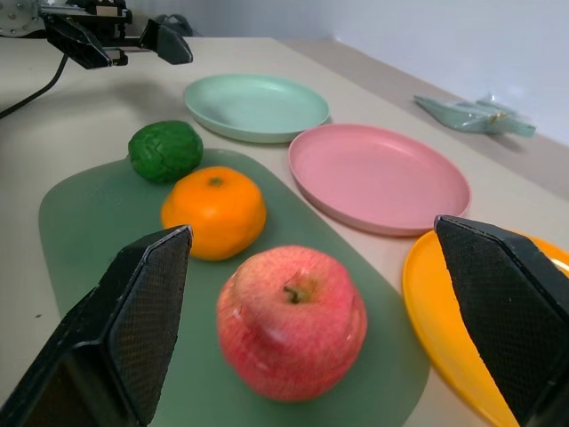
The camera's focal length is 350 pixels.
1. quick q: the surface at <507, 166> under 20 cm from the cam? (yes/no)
no
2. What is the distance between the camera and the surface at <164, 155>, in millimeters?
305 mm
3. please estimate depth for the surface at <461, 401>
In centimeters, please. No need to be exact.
21 cm
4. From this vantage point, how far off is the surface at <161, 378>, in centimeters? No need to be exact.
8 cm
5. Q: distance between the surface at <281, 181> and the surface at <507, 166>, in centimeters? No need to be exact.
33 cm
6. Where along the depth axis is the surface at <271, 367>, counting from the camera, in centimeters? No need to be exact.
16 cm
